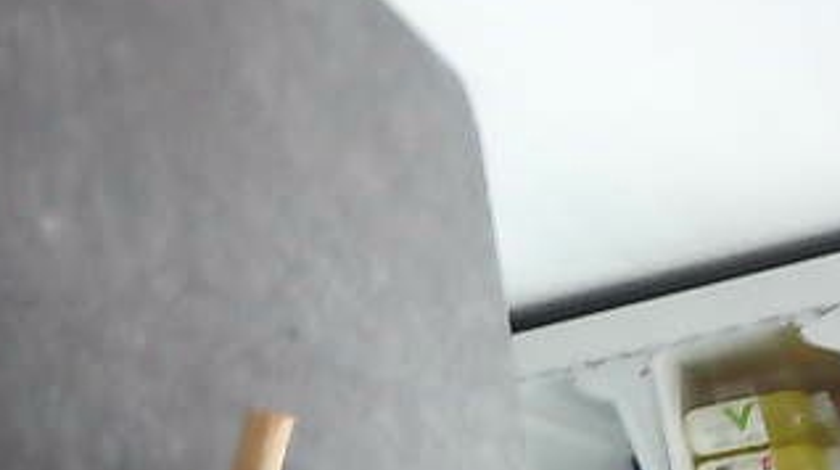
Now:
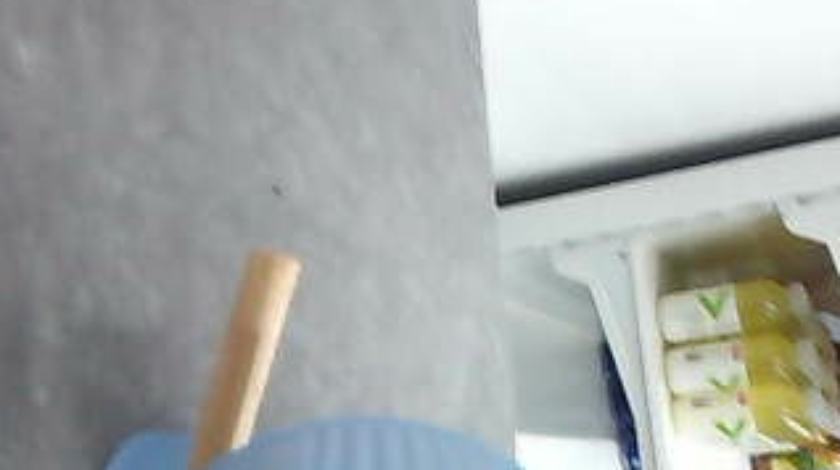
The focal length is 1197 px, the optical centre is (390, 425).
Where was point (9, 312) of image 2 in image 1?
[38, 466]
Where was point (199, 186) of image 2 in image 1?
[218, 335]
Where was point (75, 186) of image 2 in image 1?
[99, 343]
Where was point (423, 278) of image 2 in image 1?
[442, 408]
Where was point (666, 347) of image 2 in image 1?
[696, 460]
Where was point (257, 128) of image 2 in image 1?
[272, 277]
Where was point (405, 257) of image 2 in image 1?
[422, 389]
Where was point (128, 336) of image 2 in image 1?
out of view
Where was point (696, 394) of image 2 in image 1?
out of view
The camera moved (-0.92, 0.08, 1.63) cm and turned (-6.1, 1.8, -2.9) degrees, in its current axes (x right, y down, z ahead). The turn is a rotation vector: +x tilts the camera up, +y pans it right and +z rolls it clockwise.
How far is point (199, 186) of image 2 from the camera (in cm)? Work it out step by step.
Match in image 1: (218, 335)
Lens distortion: small
With the camera's turn undone = (218, 335) rotated by (6.1, -1.8, 2.9) degrees = (185, 195)
Shift in x = 185 - 199 = -14 px
Pixels from centre = 185 - 390 = -205 px
Depth = (focal length · move right - pixels from centre · move ahead) / shift = (1197 · (-0.92) - (-205) · 1.63) / (-14) = (-1101.24 - (-334.15)) / (-14) = -767.09 / (-14) = 54.8 cm
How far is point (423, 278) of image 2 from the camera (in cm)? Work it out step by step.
Match in image 1: (442, 408)
Lens distortion: small
With the camera's turn undone = (442, 408) rotated by (6.1, -1.8, 2.9) degrees = (409, 282)
Shift in x = 409 - 423 = -14 px
Pixels from centre = 409 - 390 = 19 px
Depth = (focal length · move right - pixels from centre · move ahead) / shift = (1197 · (-0.92) - 19 · 1.63) / (-14) = (-1101.24 - 30.97) / (-14) = -1132.21 / (-14) = 80.9 cm
